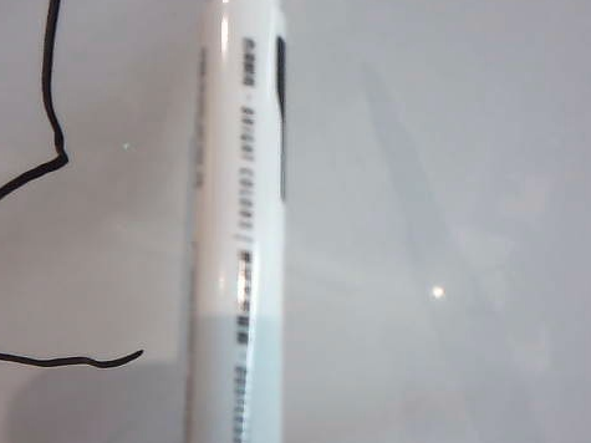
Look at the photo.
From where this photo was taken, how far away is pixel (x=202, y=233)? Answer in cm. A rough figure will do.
8 cm
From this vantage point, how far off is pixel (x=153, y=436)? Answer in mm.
194 mm
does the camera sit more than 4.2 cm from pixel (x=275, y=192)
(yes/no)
yes
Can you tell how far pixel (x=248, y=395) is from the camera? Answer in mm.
81 mm
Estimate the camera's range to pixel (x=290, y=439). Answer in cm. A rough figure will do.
18 cm
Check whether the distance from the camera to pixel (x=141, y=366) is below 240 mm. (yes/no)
yes
